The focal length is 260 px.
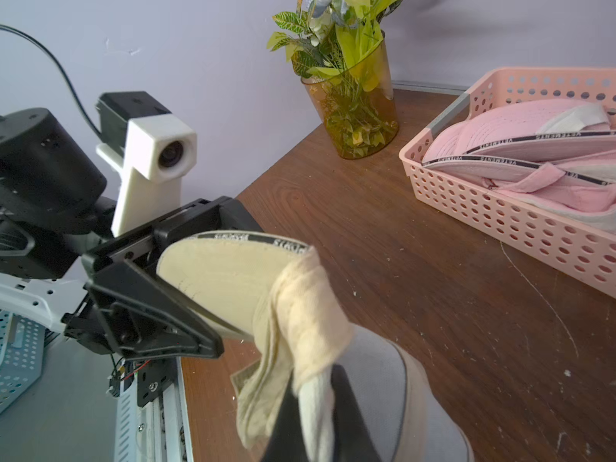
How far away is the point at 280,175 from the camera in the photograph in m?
0.67

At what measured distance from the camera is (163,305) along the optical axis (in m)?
0.14

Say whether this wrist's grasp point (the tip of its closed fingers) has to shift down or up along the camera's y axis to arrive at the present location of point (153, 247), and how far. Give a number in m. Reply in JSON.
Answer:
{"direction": "up", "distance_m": 0.040}

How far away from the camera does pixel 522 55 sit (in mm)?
422

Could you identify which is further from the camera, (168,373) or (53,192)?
(168,373)

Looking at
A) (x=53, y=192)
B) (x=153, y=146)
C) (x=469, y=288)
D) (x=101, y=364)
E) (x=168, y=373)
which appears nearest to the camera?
(x=153, y=146)

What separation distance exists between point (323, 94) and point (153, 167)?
402 millimetres

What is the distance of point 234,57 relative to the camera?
582 millimetres

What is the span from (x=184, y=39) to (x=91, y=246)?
50.2 cm

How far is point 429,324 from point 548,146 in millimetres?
197

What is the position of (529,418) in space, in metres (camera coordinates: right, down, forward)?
(0.189, 0.150, 0.221)

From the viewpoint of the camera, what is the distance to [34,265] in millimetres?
214

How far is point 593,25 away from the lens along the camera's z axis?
341 millimetres

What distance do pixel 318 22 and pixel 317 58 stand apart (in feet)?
0.19

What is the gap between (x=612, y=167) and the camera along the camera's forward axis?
196mm

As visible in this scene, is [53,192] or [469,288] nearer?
[53,192]

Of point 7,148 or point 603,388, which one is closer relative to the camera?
point 7,148

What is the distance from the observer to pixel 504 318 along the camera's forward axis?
0.891ft

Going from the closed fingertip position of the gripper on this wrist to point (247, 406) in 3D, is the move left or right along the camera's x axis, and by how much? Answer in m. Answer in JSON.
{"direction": "left", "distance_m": 0.023}

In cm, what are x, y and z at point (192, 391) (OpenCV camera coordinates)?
(-17.7, 22.9, 39.1)

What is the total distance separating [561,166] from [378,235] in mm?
224

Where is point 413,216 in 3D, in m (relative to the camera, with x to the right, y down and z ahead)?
(0.163, -0.021, 0.402)

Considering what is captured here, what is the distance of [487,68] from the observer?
1.553 feet

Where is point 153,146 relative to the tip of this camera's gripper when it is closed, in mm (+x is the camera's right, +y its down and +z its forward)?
(-86, -95, 49)

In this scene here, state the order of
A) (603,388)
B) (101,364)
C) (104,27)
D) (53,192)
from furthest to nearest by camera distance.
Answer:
1. (101,364)
2. (104,27)
3. (603,388)
4. (53,192)

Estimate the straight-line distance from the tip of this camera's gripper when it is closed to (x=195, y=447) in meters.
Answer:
0.36

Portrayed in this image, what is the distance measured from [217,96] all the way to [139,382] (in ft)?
1.84
